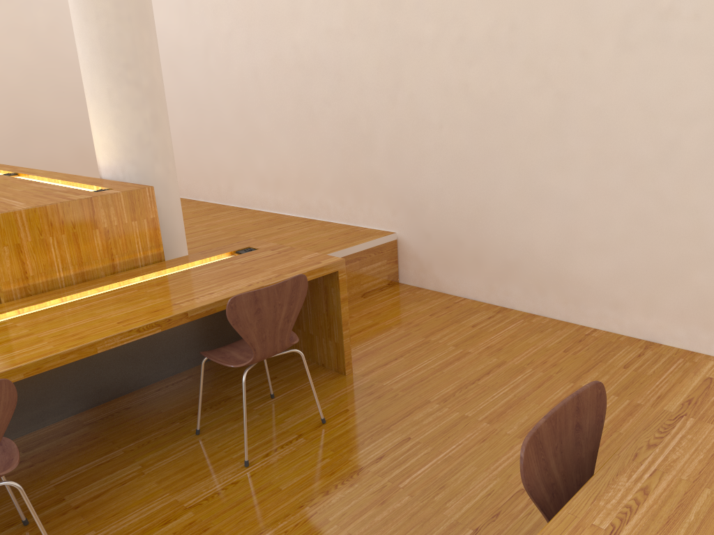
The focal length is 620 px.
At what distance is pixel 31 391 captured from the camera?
2.74 metres

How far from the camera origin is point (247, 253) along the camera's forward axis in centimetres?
317

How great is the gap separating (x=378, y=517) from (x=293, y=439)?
2.02ft

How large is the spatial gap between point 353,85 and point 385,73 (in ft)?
1.03

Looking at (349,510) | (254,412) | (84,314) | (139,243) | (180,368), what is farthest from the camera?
(180,368)

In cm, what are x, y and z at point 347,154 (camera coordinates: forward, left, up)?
(457, 7, 83)

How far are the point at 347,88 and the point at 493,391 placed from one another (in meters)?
2.50

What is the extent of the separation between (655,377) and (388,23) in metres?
2.65

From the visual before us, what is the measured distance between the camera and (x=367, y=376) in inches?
122

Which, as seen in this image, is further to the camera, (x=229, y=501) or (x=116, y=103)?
(x=116, y=103)

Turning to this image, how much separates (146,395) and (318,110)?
2545 millimetres

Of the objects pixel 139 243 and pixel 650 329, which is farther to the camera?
pixel 650 329

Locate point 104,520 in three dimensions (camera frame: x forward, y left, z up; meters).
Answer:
(2.16, 0.88, -0.89)

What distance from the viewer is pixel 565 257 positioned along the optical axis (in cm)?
353

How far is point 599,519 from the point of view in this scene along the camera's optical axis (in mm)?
1157

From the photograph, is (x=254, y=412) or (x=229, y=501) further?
(x=254, y=412)

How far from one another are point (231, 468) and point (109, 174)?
190cm

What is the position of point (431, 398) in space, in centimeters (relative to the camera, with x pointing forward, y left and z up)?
(284, -34, -60)

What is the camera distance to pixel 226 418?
2.79m

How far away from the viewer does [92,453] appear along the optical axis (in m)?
2.57

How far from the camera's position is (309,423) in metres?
2.70

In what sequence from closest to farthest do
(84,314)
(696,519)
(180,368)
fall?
(696,519) < (84,314) < (180,368)

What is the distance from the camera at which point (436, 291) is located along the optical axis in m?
4.26
